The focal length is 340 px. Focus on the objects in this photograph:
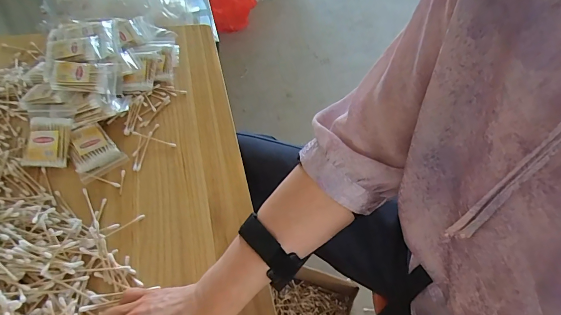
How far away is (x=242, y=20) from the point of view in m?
1.461

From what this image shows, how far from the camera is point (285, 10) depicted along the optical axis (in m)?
1.581

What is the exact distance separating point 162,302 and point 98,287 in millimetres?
115

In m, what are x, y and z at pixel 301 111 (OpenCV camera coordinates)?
(0.077, -0.172, 1.264)

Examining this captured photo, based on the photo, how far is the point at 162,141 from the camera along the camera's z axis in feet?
1.767

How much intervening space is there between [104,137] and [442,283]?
481 mm

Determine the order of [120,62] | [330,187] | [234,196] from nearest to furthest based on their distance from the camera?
[330,187] → [234,196] → [120,62]

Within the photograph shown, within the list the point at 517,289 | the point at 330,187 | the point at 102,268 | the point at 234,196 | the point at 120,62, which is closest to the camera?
the point at 517,289

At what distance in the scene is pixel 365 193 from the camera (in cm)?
32.3

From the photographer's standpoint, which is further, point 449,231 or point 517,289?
point 449,231

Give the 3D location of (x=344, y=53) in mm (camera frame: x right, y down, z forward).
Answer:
(273, -449, 1454)

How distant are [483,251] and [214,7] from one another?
4.452 feet

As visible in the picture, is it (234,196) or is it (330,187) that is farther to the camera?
(234,196)

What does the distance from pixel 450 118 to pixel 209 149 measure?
38.8 centimetres

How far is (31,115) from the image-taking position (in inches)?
19.68

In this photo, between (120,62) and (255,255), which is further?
(120,62)

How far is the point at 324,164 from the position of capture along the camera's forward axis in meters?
0.326

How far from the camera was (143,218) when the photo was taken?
1.503 ft

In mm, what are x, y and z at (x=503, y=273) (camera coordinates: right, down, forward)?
(144, 75, 220)

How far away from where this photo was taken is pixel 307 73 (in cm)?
137.5

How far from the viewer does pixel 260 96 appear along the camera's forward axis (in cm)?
130.0

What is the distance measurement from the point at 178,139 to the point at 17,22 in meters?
0.965

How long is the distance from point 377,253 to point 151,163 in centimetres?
35.1
